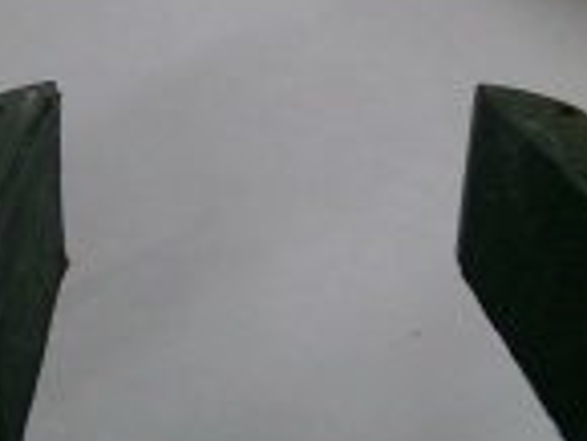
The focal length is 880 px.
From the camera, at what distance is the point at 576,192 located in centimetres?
8.6

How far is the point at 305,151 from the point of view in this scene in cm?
16.9

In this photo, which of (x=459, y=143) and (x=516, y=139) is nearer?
(x=516, y=139)

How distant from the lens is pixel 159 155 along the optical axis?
160mm

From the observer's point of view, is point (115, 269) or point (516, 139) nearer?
point (516, 139)

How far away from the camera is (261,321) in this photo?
6.12 inches

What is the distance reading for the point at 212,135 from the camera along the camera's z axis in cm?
16.5

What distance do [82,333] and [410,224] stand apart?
6.4 cm

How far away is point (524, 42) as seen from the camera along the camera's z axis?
0.192 m

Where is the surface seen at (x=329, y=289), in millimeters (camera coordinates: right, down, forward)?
(6, 12, 161)

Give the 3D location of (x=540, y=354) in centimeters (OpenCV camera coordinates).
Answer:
(2.4, 1.3, 9.4)

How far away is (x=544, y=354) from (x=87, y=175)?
0.090 m

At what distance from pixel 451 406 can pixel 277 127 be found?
5.9cm

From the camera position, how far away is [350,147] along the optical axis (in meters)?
0.172

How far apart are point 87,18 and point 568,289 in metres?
0.111

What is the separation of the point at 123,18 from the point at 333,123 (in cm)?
4.6

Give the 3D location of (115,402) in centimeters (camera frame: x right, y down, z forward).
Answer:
(-3.0, 3.0, 14.4)

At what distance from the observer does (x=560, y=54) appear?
19.4cm

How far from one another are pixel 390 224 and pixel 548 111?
2.75 inches

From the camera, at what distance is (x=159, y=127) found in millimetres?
162
